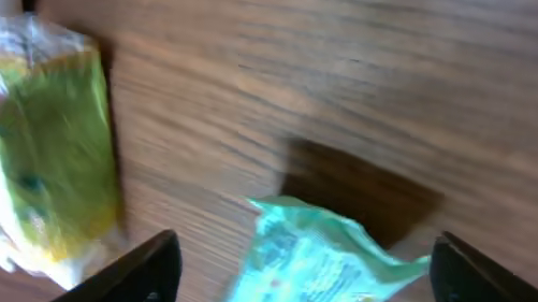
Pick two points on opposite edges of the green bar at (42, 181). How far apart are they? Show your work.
Actual span ≈ 12.7 cm
Opposite edges: (42, 22), (42, 274)
Span in pixels = 274 - 22 = 252 px
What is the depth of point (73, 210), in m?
0.18
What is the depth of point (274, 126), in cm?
17.4
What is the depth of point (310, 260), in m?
0.15
